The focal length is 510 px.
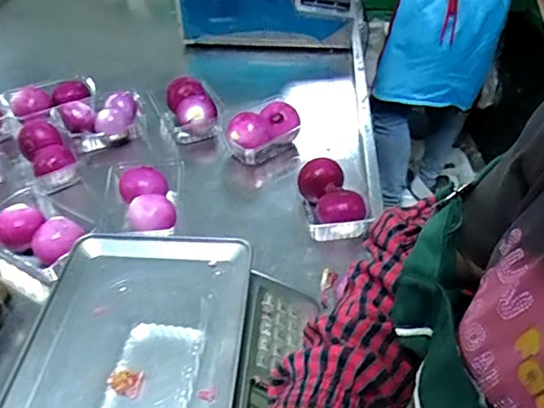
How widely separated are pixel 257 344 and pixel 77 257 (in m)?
0.255

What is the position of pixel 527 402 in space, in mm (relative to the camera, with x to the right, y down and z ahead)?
(121, 94, 240)

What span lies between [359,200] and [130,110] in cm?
54.5

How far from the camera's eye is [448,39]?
1561mm

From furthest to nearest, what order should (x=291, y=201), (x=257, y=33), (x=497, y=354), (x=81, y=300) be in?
(x=257, y=33), (x=291, y=201), (x=81, y=300), (x=497, y=354)

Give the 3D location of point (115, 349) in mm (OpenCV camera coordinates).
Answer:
(-175, 163, 566)

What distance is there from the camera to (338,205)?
0.795 meters

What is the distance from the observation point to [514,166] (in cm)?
29.3

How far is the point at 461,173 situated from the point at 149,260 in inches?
71.18

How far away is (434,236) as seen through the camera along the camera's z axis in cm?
35.7

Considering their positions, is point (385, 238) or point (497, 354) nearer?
point (497, 354)

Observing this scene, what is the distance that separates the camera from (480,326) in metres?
0.279

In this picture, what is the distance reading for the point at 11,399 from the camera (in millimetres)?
515

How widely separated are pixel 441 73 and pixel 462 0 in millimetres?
217

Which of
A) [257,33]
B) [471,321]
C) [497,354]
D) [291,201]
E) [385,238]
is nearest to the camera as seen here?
[497,354]

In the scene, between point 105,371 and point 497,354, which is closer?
point 497,354

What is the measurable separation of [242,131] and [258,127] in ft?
0.126

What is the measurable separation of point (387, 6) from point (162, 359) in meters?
1.886

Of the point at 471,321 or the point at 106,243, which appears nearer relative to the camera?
the point at 471,321

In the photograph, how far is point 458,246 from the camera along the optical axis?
1.147 ft

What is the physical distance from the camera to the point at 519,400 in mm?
244

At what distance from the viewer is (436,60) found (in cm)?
158.1

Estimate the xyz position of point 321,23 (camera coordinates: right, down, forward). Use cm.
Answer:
(13.3, -48.1, 135.5)
